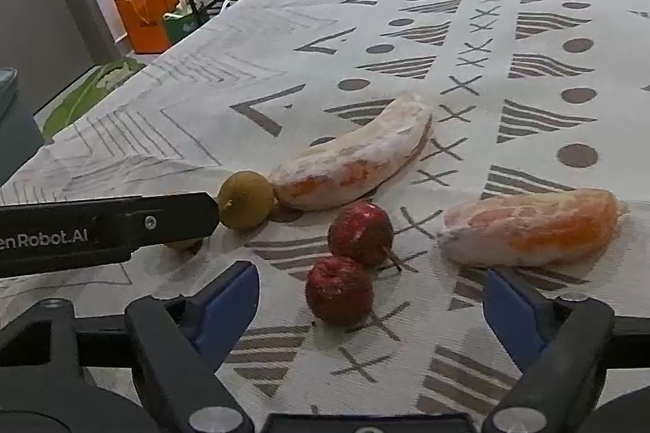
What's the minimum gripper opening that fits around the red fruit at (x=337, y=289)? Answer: 2.4 cm
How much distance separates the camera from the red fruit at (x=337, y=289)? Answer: 17.2 cm
